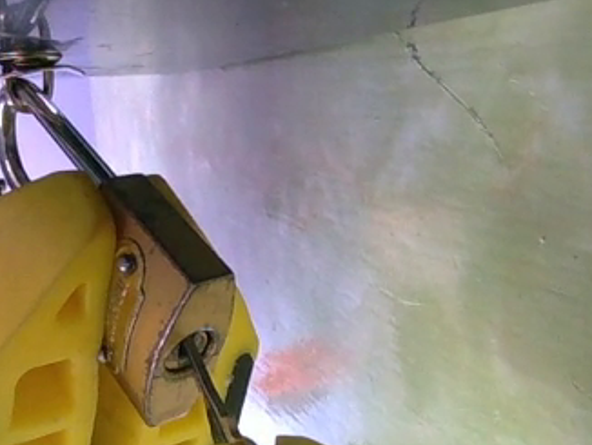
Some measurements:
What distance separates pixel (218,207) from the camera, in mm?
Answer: In this image, the depth of pixel (218,207) is roughly 258 mm.
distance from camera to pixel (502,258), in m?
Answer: Pixel (502,258) appears at a camera distance of 0.108 m.
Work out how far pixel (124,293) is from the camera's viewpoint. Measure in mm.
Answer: The distance between the lens and pixel (124,293) is 103 mm.
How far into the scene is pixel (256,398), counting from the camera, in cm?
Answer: The depth of pixel (256,398) is 24.4 cm.
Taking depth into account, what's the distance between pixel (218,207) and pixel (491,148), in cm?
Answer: From pixel (218,207) to pixel (491,148) it is 16.2 cm.
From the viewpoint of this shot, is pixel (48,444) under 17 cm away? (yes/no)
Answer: yes
